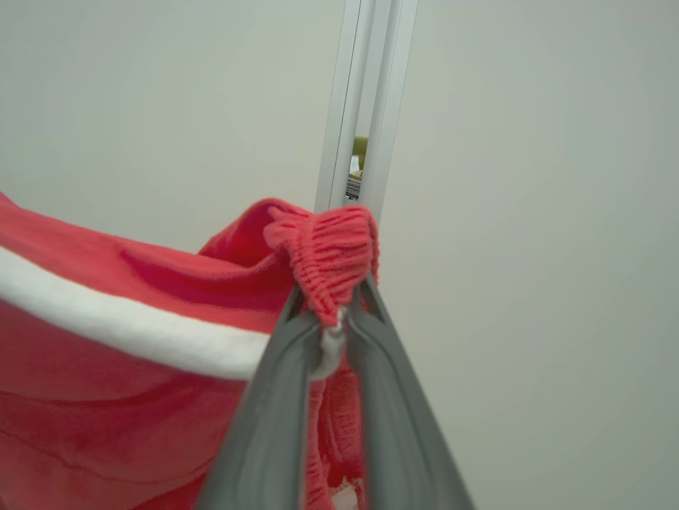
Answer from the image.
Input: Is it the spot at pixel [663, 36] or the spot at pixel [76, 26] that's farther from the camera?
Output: spot at pixel [76, 26]
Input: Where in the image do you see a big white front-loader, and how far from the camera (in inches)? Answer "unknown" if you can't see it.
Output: unknown
